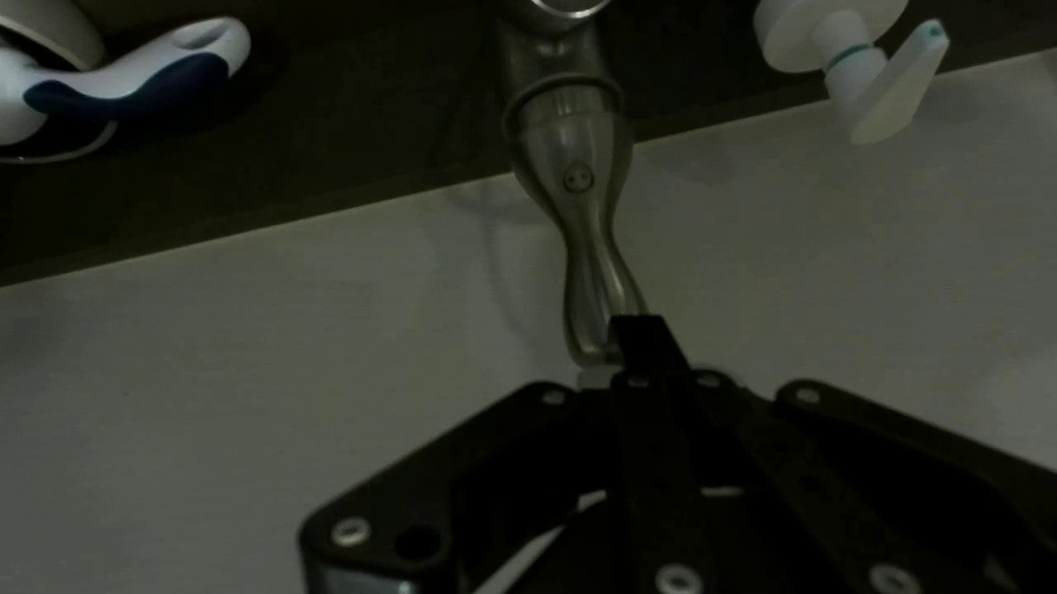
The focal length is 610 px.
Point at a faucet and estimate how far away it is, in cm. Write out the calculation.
Location: (566, 130)
Edges: (524, 186), (627, 169)
Size in pixels = √((627 − 524)² + (186 − 169)²) = 104 px
Real size ≈ 3.9 cm
Distance from the camera = focal length × real size ÷ size in pixels = 610 × 3.9 ÷ 104 = 22.9 cm
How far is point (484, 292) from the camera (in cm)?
34.8
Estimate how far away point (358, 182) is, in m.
0.350
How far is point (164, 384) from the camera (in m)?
0.358
